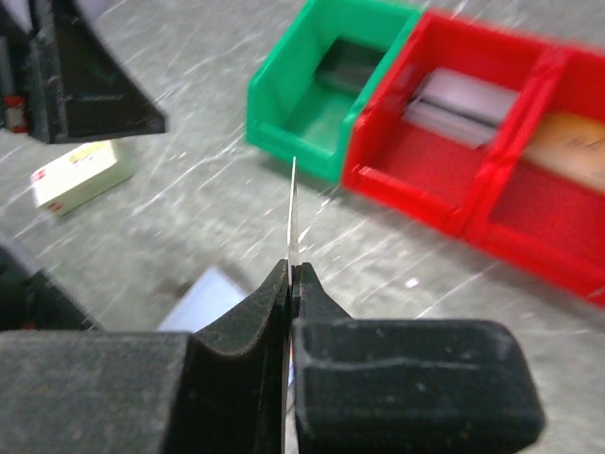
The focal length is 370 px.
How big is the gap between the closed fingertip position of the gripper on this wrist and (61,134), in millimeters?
159

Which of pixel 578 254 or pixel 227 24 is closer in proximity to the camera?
pixel 578 254

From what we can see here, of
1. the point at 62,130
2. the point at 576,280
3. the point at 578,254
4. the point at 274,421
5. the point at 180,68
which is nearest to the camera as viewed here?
the point at 274,421

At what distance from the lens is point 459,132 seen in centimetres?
37.5

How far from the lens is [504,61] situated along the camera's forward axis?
1.118 feet

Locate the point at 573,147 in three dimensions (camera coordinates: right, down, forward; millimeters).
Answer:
(246, -72, 343)

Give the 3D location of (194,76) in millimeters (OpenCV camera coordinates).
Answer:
(-156, -200, 499)

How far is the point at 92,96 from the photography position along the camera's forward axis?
0.214 metres

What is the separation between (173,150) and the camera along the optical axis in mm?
463

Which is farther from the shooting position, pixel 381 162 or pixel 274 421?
pixel 381 162

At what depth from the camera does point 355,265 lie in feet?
1.195

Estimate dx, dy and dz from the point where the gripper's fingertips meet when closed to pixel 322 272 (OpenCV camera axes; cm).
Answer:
(1.6, 3.1, 22.0)

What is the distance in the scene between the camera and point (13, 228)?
0.482 m

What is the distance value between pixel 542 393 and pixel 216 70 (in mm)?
502

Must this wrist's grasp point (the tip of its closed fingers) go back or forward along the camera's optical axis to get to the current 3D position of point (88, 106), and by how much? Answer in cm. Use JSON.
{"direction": "forward", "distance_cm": 6.3}

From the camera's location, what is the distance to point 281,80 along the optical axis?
1.296 ft

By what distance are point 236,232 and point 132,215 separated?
0.140 m

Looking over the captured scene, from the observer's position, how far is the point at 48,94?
198mm

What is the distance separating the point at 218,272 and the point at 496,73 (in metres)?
0.334

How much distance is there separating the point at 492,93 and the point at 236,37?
337 mm

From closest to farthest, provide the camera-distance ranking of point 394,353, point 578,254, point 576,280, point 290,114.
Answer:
point 394,353, point 576,280, point 578,254, point 290,114

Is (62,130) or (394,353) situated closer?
(394,353)

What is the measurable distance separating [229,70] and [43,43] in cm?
31.6

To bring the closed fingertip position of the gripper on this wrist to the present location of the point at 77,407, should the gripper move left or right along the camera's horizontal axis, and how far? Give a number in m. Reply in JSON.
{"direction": "left", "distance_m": 0.016}

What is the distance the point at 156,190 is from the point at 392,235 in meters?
0.285

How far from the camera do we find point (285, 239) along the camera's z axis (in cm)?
39.0

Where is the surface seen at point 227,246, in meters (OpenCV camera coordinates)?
(-0.089, 0.024, 0.402)
